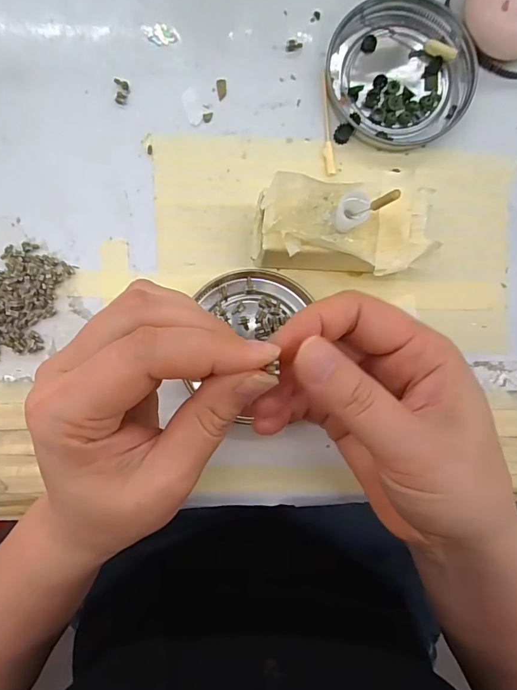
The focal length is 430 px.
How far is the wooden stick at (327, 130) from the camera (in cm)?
23.4
